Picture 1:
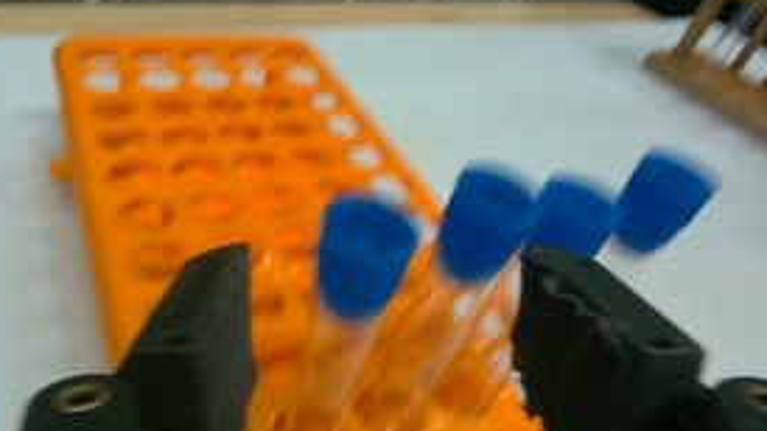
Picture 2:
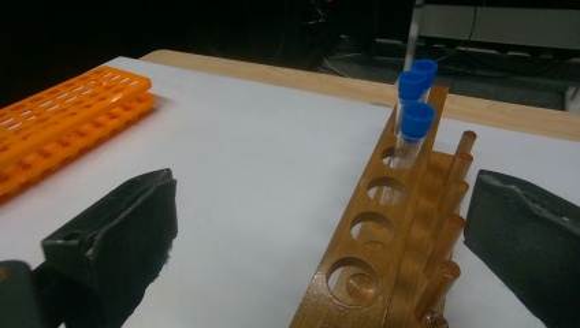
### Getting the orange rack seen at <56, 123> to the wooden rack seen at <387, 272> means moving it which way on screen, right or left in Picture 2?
Right.

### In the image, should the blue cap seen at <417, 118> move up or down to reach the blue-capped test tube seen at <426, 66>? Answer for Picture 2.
Up.

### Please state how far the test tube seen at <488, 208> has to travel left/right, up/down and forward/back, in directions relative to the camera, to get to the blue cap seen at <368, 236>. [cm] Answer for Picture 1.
2.2 cm left, 0.5 cm down, 0.9 cm back.

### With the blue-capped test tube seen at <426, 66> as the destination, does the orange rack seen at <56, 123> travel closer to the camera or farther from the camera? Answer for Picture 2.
Closer.

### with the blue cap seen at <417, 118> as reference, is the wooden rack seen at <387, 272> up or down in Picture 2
Down.

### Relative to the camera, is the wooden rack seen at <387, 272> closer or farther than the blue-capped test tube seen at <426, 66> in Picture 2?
Closer.

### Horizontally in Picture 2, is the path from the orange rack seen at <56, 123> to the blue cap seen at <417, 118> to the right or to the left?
Right.

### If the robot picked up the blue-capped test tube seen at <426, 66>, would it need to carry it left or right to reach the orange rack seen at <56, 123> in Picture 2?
Left.

